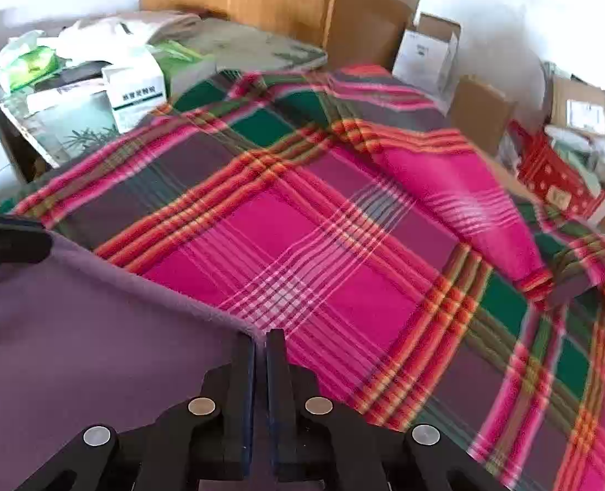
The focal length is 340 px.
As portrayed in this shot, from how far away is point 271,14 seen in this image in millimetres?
685

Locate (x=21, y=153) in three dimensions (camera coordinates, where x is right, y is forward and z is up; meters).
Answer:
(-0.680, 0.601, 0.236)

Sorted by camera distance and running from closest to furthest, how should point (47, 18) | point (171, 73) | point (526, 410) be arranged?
point (526, 410)
point (171, 73)
point (47, 18)

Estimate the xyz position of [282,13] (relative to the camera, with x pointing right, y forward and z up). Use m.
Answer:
(-0.031, 0.667, 0.549)

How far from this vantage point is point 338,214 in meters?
0.202

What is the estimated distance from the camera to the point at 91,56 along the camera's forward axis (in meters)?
0.514

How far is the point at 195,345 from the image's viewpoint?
0.416 ft

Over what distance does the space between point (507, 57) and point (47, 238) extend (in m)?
1.234

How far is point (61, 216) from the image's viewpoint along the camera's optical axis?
0.544ft

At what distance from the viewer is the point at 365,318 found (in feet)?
0.536

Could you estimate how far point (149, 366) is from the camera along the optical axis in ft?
0.391

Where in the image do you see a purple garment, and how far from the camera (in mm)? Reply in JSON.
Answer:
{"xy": [18, 368], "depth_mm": 104}

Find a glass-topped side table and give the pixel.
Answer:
(63, 131)

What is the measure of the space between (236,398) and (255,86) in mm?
244

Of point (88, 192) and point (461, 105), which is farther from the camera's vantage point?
point (461, 105)

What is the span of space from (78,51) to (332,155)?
0.641 meters

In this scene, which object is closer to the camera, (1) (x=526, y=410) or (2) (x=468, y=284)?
(1) (x=526, y=410)

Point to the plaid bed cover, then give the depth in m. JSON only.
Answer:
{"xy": [349, 247], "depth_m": 0.188}

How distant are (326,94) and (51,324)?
23.5 centimetres

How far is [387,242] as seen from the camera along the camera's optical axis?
0.196m
